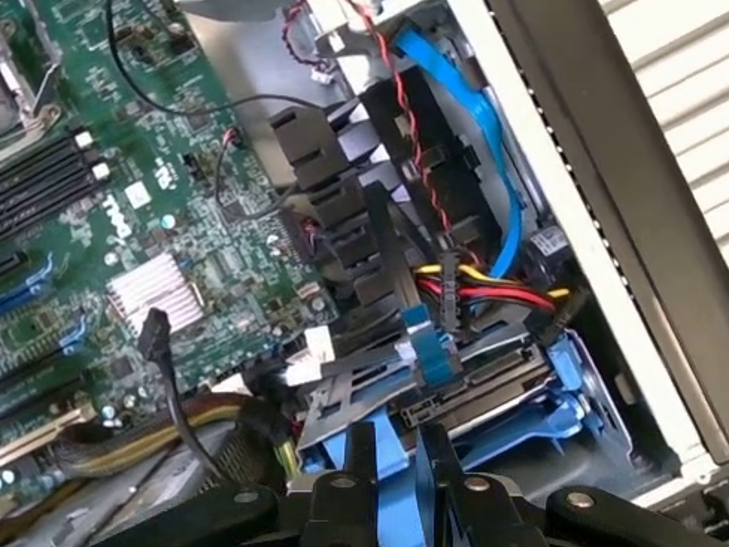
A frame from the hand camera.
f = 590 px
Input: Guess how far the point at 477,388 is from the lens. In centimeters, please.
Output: 22.4
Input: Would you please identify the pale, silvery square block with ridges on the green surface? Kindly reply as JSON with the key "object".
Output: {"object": "heatsink"}
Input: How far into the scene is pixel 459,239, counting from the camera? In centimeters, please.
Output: 26.3
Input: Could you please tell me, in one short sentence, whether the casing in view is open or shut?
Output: The casing is open, with its insides exposed.
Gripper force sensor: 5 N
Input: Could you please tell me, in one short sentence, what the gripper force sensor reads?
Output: The gripper force sensor reads 5 N.
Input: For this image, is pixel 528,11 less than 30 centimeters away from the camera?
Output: yes
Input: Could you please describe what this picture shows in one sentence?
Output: A black gripper reaches into a desktop computer, with a green circuit board on the left and cables and blue plastic drive holders on the right.
